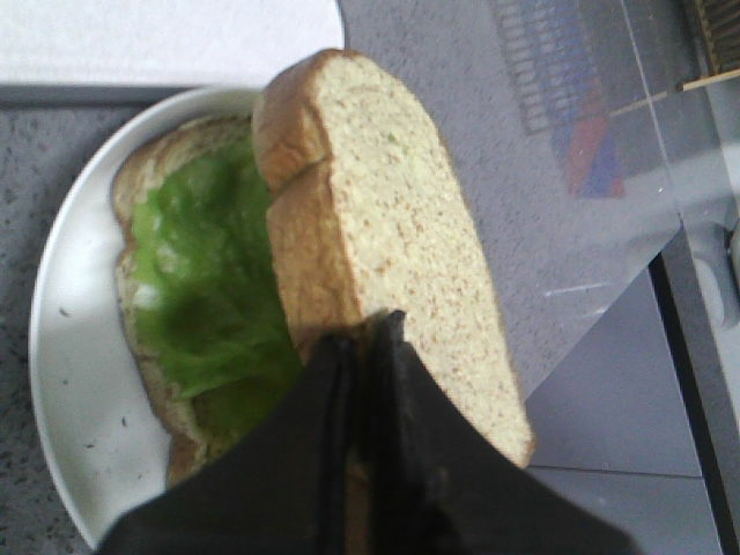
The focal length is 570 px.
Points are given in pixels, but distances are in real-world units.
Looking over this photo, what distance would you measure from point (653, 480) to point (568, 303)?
0.656 m

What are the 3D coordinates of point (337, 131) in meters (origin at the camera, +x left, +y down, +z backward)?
(0.008, -0.029, -0.135)

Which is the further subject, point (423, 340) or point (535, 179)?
point (535, 179)

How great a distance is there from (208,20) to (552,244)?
316 mm

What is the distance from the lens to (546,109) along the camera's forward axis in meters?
0.485

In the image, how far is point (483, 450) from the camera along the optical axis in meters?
0.081

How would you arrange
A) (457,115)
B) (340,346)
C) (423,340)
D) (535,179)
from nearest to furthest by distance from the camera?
(340,346) < (423,340) < (457,115) < (535,179)

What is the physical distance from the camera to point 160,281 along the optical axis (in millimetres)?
161

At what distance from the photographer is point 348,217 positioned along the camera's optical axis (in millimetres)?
128

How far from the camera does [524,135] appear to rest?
0.440m

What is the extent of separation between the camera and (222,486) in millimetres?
66

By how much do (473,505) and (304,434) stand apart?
0.090ft

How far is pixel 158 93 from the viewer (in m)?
0.191

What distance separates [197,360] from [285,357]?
0.081ft

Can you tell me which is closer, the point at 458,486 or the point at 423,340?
the point at 458,486

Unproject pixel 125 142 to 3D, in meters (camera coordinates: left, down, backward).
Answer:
(0.071, -0.031, -0.164)

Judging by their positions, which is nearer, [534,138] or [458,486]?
[458,486]

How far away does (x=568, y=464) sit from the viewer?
997 millimetres

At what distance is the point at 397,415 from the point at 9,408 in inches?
4.44

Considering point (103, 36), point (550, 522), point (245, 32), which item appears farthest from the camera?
point (245, 32)

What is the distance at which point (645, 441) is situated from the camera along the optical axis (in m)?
0.922

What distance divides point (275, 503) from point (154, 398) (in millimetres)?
118

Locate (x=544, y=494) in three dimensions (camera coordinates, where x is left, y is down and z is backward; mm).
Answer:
(-21, 30, -70)
